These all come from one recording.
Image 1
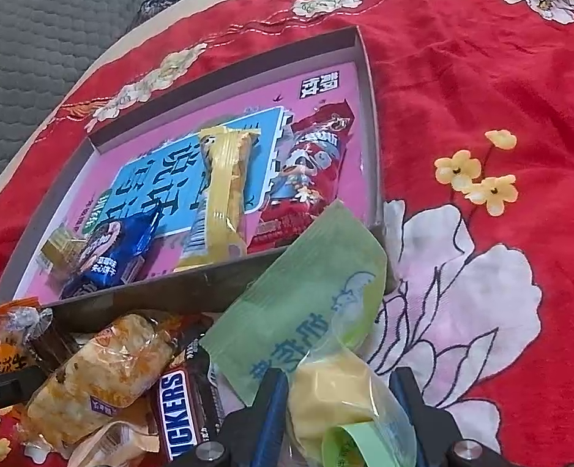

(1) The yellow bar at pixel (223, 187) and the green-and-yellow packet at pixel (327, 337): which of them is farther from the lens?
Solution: yellow bar
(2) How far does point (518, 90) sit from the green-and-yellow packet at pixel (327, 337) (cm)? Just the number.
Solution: 19.0
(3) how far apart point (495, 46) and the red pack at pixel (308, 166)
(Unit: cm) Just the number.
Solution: 20.5
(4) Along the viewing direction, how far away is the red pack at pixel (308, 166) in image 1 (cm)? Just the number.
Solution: 16.1
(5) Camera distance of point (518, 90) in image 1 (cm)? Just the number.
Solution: 18.7
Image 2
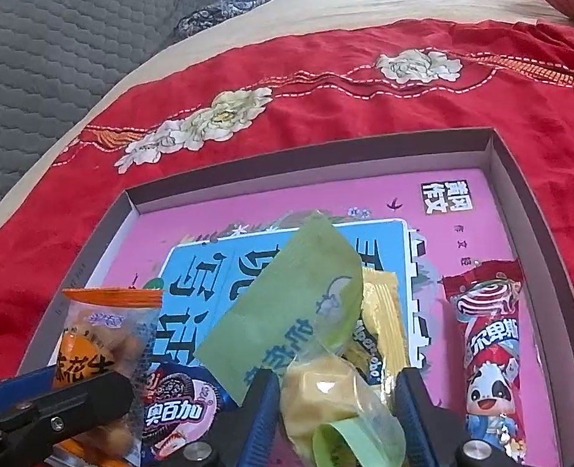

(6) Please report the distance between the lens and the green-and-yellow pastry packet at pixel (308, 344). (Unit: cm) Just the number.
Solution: 12.2
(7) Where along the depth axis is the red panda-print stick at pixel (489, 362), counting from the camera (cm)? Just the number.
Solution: 11.1
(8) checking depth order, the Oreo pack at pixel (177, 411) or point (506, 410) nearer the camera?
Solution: point (506, 410)
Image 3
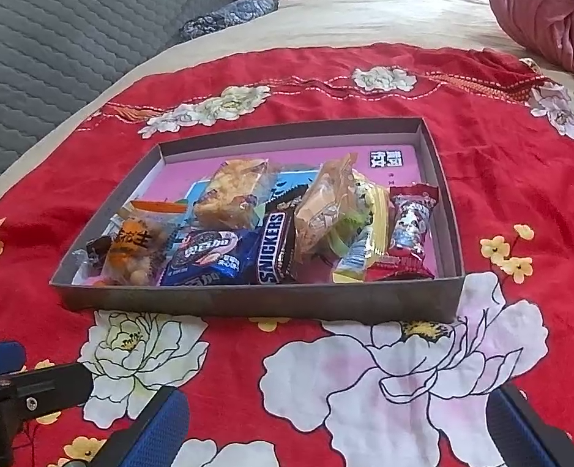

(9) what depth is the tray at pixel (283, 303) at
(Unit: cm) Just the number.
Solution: 21.6
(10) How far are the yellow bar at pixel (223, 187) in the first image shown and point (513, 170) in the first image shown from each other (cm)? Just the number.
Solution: 14.2
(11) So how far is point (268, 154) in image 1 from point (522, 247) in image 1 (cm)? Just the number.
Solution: 16.3
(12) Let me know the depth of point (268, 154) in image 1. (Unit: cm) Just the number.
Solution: 23.8
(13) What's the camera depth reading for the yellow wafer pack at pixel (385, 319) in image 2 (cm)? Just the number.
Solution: 13.8
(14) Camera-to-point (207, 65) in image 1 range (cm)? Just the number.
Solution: 39.9
